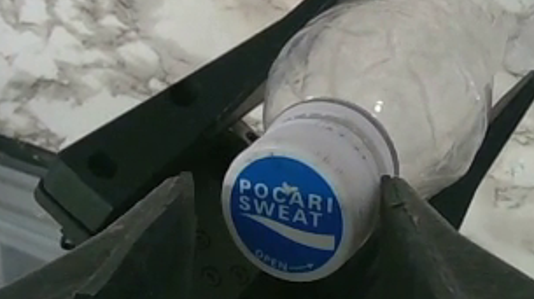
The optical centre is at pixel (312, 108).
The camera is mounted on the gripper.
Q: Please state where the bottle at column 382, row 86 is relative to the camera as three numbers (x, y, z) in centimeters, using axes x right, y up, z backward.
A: (1.7, 0.5, -16.3)
